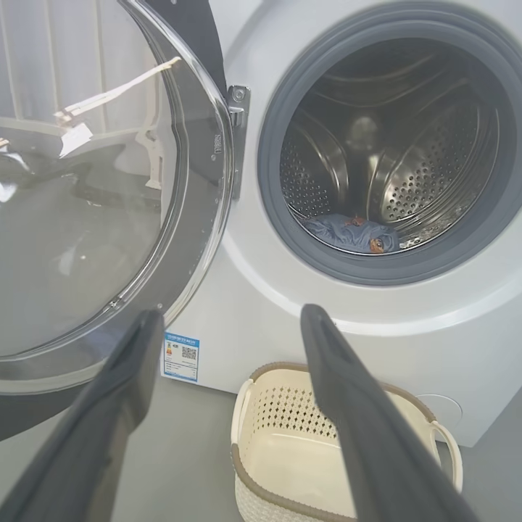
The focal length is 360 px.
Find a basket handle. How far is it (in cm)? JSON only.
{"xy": [246, 385], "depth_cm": 51.3}
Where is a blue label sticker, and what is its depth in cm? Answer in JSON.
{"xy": [182, 346], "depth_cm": 62.7}
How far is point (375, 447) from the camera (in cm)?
6.3
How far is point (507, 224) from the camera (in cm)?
44.7
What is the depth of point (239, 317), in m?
0.57
